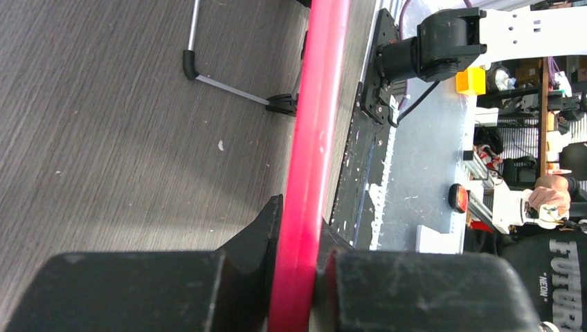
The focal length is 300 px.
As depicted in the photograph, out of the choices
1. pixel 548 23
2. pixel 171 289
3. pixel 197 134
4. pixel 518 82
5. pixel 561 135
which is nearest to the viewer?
pixel 171 289

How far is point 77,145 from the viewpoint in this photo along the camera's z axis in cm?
21.1

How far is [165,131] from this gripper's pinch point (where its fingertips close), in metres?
0.158

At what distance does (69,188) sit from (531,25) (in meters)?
0.527

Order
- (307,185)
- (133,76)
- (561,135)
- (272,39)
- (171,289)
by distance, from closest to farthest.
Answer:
1. (171,289)
2. (307,185)
3. (133,76)
4. (272,39)
5. (561,135)

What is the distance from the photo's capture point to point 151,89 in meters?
0.247

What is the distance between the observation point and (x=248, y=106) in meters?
0.318

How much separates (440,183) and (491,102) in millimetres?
3196

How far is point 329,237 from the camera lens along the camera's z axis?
0.303 feet

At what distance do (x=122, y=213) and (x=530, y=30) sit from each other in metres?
0.505

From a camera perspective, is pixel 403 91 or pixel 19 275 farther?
pixel 403 91

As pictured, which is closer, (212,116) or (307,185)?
(307,185)

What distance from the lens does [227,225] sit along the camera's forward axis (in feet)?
0.975

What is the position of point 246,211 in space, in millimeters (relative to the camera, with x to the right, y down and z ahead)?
(-49, 45, 314)

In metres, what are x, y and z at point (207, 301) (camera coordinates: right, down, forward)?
(-0.010, 0.016, 0.036)

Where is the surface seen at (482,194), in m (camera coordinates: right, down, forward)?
(0.601, 0.083, 0.944)

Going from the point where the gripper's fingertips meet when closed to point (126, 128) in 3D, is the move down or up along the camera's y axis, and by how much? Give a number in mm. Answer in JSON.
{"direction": "up", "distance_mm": 49}

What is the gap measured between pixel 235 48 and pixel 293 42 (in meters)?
0.088

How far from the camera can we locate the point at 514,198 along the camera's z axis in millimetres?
958

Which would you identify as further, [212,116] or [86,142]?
[212,116]

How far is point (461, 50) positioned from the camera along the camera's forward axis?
38.9 cm

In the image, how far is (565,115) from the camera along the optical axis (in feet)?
9.602

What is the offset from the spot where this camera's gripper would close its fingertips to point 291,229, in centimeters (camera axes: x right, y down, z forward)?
(0.2, -0.5, -8.5)

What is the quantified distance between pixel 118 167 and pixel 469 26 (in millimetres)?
448

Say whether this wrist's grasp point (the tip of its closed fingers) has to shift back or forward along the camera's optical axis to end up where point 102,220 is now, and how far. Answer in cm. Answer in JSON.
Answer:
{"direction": "forward", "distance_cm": 7.2}

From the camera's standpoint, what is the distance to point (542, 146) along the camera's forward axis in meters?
2.424

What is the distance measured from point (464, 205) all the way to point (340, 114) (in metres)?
0.503
